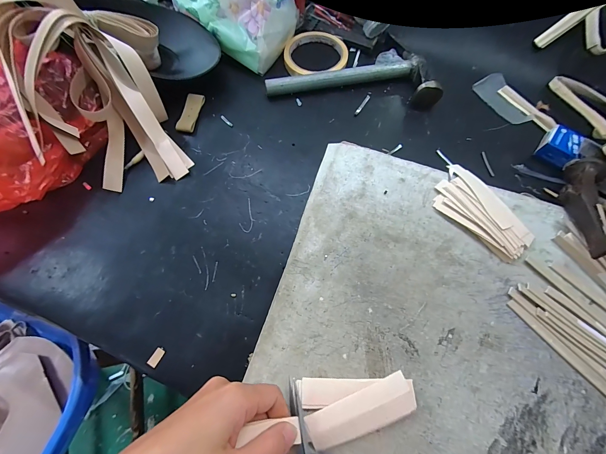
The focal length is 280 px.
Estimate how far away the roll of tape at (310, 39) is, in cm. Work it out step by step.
Edges: (283, 58), (347, 48)
True size ≈ 9.5 cm
Apparent size = sqrt((347 - 283)^2 + (58 - 48)^2) = 65 px
Depth = focal length * true size / apparent size = 280 * 9.5 / 65 = 40.9 cm
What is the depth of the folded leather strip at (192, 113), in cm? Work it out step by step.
Edges: (197, 94), (183, 132)
True size ≈ 5.4 cm
Apparent size = sqrt((197 - 183)^2 + (132 - 94)^2) = 40 px
Depth = focal length * true size / apparent size = 280 * 5.4 / 40 = 37.8 cm
